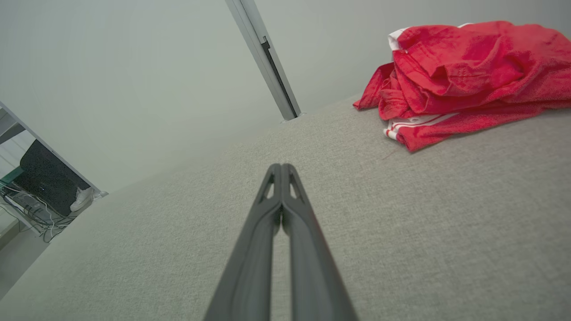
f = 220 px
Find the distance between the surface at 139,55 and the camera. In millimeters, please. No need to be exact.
649 mm or so.
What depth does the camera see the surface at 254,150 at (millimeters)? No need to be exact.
I'd estimate 389 mm.
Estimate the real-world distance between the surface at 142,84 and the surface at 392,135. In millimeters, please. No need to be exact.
About 775 mm, straight-line.
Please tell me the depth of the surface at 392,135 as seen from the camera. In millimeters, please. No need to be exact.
248 mm or so.
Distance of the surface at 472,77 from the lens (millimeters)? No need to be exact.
That's 193 mm.
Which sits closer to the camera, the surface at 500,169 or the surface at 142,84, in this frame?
It's the surface at 500,169.
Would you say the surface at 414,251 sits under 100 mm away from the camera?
No.
